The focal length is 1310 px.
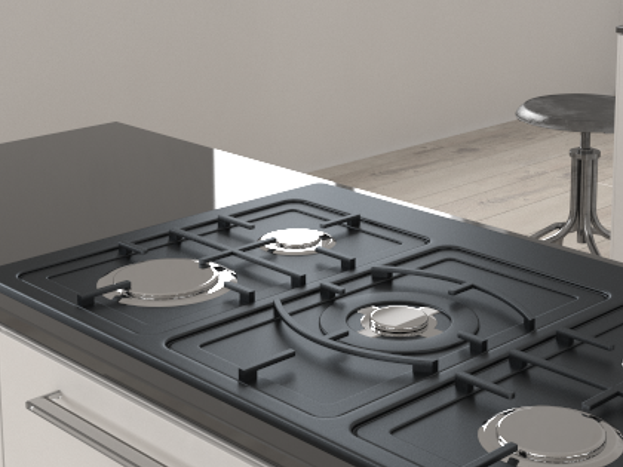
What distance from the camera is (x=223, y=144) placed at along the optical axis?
16.2ft

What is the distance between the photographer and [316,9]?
16.7ft

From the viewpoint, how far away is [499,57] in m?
5.94

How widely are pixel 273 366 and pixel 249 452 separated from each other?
0.44 feet

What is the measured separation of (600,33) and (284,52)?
2115 millimetres

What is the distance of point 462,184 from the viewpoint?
504 centimetres

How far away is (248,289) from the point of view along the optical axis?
1.39 meters

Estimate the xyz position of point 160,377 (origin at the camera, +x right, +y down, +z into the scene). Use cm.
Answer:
(-14, 13, 121)

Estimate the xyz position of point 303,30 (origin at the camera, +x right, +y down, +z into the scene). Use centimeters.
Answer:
(-3, -79, 508)

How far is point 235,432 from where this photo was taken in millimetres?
1121

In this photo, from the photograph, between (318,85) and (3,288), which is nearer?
(3,288)

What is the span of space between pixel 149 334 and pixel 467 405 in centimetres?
33

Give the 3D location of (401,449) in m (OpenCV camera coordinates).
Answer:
(0.07, 0.17, 1.07)

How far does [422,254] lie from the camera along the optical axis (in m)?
1.52

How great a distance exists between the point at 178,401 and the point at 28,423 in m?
0.26

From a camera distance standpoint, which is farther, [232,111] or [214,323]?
[232,111]

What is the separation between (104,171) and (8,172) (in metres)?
0.14

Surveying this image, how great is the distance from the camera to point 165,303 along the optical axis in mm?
1385

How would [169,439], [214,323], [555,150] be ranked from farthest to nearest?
[555,150] > [214,323] > [169,439]

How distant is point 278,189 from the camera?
5.89ft

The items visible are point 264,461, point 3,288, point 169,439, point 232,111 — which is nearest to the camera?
point 264,461

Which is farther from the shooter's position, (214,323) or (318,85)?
(318,85)

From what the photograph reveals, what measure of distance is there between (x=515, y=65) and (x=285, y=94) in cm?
143
